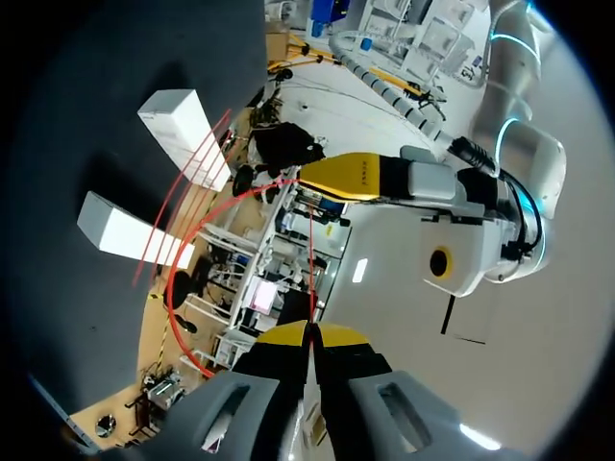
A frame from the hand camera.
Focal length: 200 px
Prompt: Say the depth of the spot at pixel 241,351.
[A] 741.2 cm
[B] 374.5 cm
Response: B

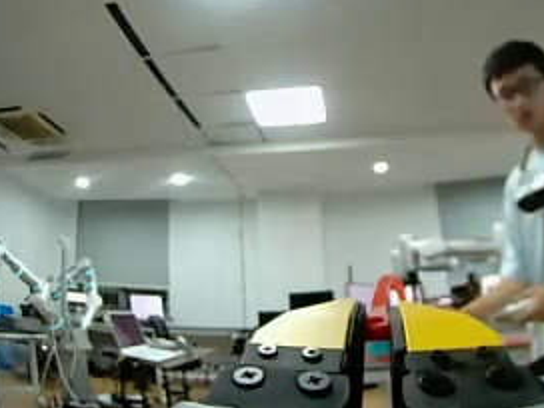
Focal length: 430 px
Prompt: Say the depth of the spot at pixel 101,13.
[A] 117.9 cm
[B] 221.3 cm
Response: B

